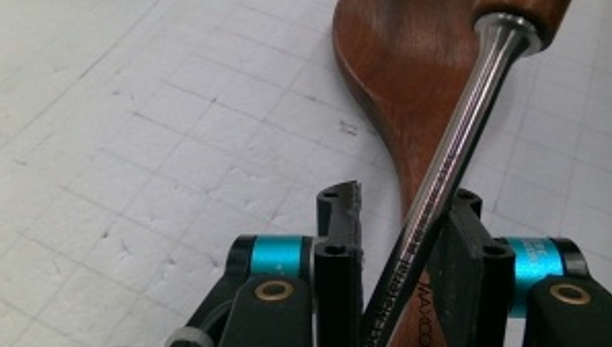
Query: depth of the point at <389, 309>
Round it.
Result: Approx. 8 centimeters
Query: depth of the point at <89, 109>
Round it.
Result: Approx. 19 centimeters
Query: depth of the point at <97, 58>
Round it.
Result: Approx. 20 centimeters
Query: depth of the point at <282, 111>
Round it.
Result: Approx. 18 centimeters
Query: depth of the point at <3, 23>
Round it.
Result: Approx. 22 centimeters
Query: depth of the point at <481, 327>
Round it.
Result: Approx. 7 centimeters
